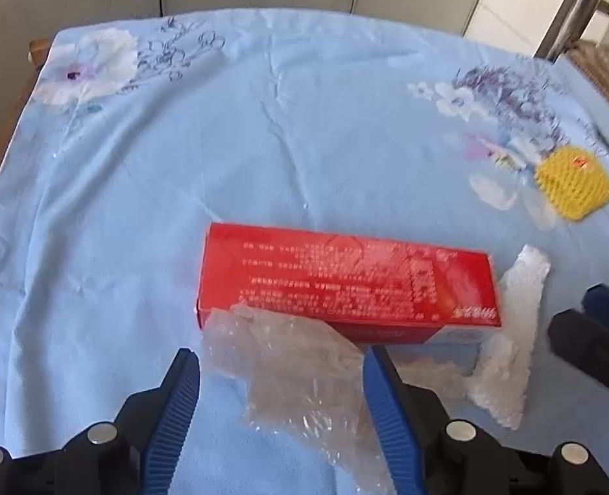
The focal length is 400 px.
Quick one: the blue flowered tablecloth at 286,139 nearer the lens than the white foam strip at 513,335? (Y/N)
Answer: N.
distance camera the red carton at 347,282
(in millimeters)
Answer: 164 mm.
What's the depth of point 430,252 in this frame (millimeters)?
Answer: 180 mm.
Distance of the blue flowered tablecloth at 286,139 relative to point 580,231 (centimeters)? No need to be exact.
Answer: 22 cm.
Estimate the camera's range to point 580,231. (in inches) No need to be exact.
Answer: 10 in.
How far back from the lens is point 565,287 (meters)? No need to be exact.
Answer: 0.21 m.
